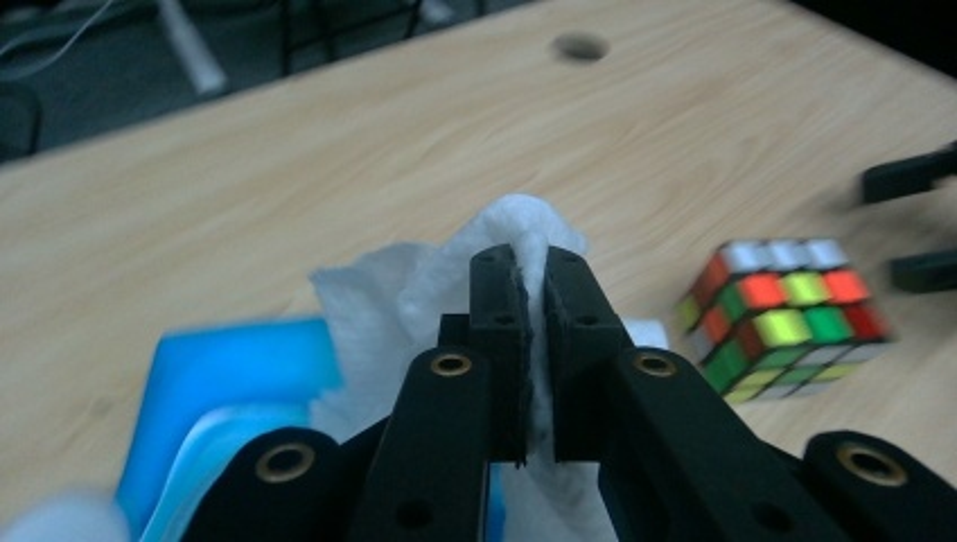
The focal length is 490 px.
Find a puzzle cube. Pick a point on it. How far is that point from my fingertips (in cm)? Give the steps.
Where the fingertips would meet: pixel (522, 280), depth ≈ 11.2 cm
Puzzle cube: pixel (782, 321), depth ≈ 20.0 cm
Forward = object depth − fingertip depth = 20.0 − 11.2 = 8.8 cm
Right of the fingertips ≈ 11.5 cm
Down from the fingertips ≈ 1.9 cm
Straight-line distance = √(forward² + right² + down²) = √(8.8² + 11.5² + 1.9²) = 14.6 cm
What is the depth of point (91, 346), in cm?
24.1
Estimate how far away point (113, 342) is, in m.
0.24
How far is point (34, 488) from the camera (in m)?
0.20
